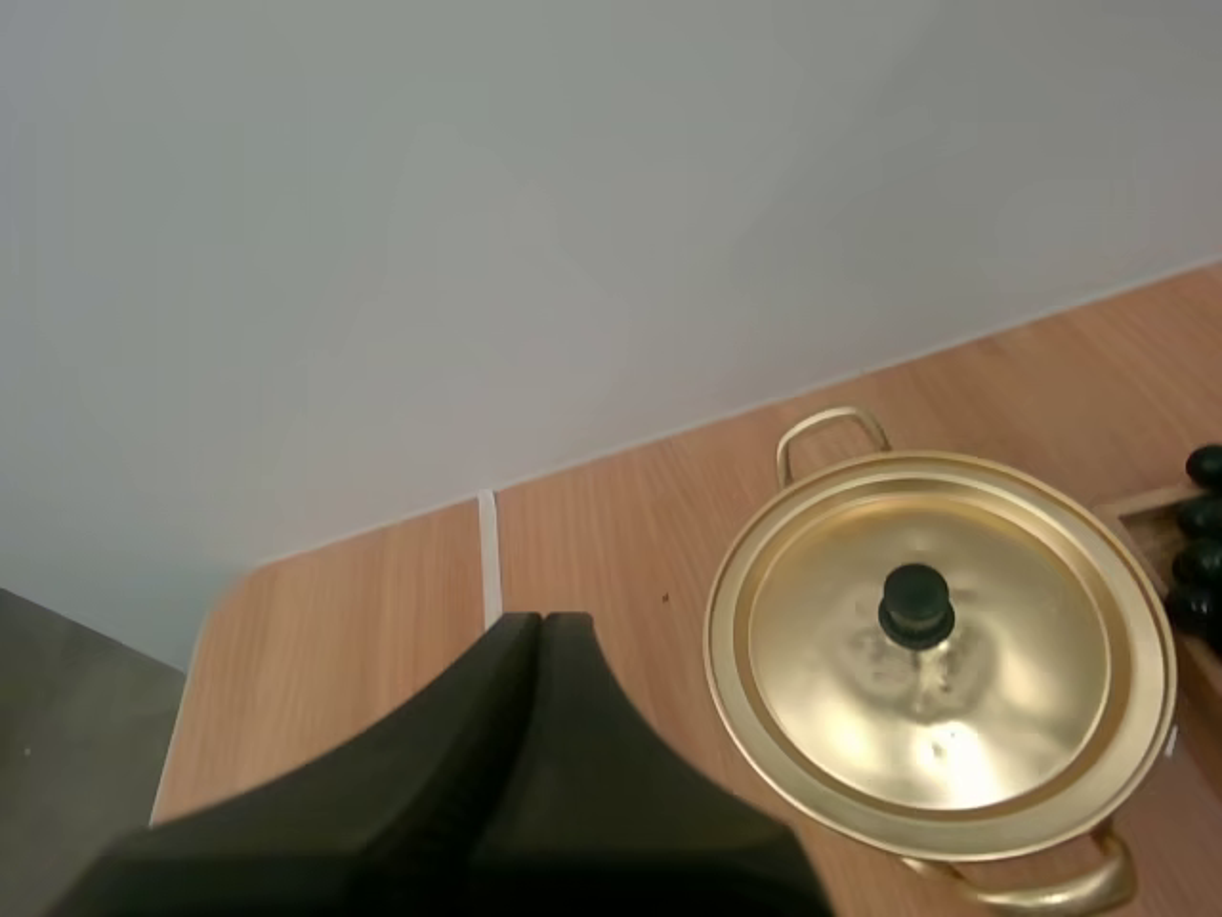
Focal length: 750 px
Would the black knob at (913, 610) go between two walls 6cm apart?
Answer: yes
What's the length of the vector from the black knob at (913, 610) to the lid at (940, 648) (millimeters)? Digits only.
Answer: 25
